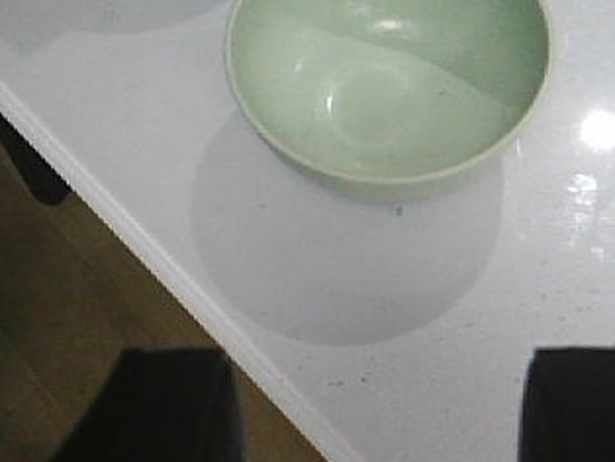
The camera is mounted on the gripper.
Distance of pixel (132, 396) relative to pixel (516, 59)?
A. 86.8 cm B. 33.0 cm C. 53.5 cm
B.
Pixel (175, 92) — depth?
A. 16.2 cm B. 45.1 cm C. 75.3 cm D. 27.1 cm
B.
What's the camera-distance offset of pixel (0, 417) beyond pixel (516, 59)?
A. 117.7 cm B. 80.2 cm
B.
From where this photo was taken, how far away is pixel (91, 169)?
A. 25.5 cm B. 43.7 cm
B.
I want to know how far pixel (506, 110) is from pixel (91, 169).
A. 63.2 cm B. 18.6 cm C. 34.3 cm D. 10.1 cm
B.
